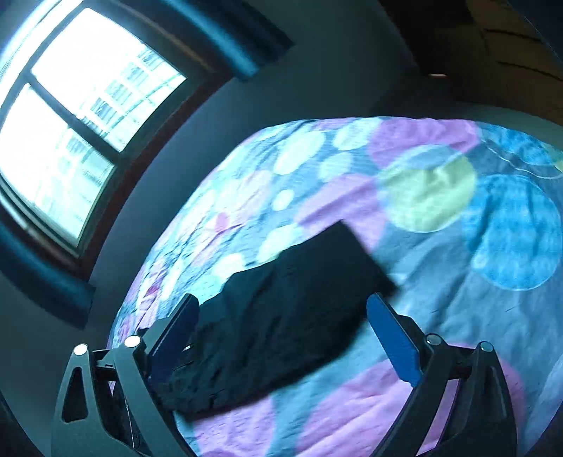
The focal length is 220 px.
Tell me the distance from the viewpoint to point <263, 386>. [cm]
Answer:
18.9 cm.
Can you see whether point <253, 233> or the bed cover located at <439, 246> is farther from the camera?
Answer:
Point <253, 233>.
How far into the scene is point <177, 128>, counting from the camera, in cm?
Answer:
74.6 cm.
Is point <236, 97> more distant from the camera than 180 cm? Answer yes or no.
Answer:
No.
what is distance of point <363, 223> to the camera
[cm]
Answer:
23.4 cm.
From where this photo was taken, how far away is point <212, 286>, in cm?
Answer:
36.0 cm.
